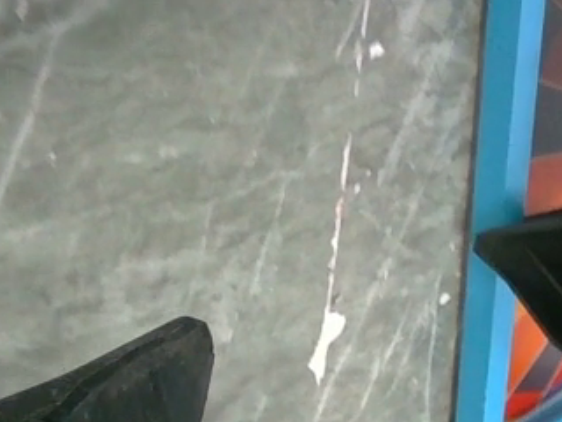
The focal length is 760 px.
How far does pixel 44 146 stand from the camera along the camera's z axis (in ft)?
0.837

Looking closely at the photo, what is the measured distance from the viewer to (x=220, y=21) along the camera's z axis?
0.282 meters

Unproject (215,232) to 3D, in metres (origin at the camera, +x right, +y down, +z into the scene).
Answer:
(-0.023, 0.009, 0.300)

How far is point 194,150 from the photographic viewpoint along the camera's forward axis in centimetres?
28.7

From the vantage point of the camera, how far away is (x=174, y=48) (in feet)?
0.899

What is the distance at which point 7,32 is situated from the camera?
0.793 feet

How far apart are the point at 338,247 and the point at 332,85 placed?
0.072 metres

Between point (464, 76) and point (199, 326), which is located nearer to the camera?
point (199, 326)

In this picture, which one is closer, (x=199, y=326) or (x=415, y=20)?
(x=199, y=326)

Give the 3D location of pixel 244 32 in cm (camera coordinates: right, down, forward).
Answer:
(-1.2, -6.5, 28.9)

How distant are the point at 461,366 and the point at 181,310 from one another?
0.193m

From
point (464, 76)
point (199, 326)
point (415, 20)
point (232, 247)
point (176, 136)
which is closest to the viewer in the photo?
point (199, 326)

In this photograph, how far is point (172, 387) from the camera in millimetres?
135

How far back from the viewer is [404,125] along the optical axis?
351mm

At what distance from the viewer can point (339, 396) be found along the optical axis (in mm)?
365

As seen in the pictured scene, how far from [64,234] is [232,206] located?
2.53 inches

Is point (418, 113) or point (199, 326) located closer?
point (199, 326)

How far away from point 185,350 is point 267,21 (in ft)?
0.594

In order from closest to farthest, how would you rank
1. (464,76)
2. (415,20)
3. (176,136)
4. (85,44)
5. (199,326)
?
1. (199,326)
2. (85,44)
3. (176,136)
4. (415,20)
5. (464,76)

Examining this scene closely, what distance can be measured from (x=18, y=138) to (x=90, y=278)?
53 mm

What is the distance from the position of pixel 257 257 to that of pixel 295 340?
47 millimetres

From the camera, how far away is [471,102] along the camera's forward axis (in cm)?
37.7

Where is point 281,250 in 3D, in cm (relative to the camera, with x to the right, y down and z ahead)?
(0.2, 1.7, 32.2)
